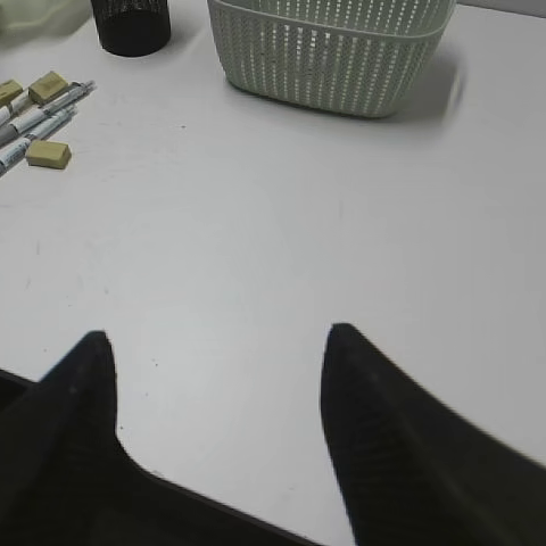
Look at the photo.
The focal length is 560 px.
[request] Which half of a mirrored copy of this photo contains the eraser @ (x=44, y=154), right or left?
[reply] right
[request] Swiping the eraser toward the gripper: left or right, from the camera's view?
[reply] right
